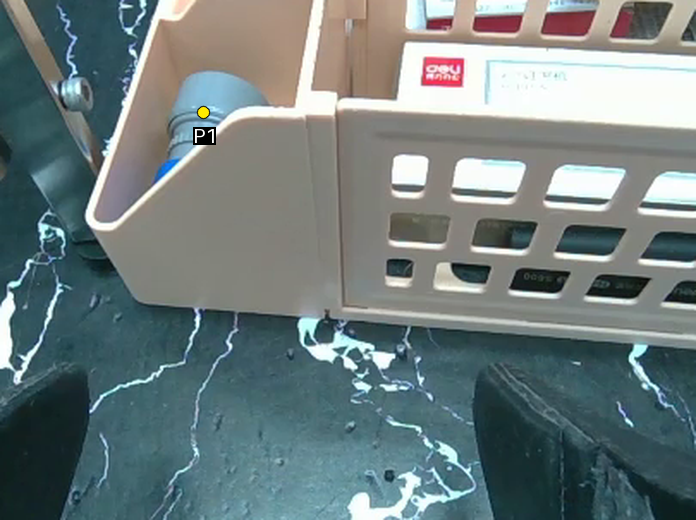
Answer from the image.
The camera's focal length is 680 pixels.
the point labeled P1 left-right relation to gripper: Left.
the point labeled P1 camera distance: 21.0 centimeters.
